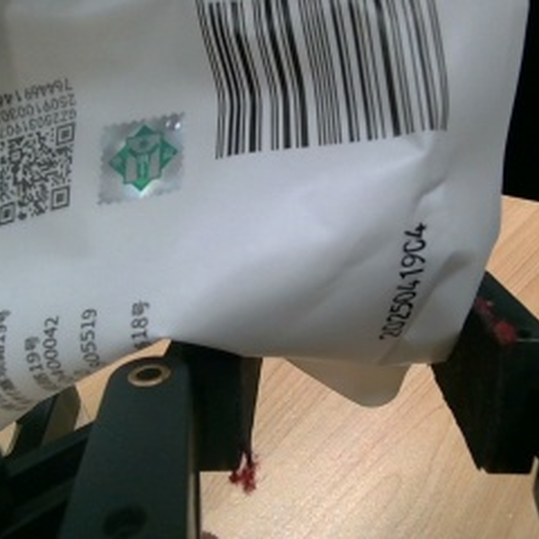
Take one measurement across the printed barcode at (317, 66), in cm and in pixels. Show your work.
Physical span ≈ 2.7 cm
Opposite edges: (214, 78), (440, 53)
Span in the image = √((440 − 214)² + (78 − 53)²) = 227 px
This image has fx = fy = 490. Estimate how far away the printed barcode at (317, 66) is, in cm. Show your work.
Depth = focal length × physical span ÷ span in the image = 490 × 2.7 ÷ 227 = 5.8 cm
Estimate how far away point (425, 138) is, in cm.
5.8
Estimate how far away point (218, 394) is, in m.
0.072
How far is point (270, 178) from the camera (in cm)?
6.2
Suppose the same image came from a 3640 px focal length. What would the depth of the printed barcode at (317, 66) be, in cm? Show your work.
Depth = focal length × physical span ÷ span in the image = 3640 × 2.7 ÷ 227 = 43.3 cm
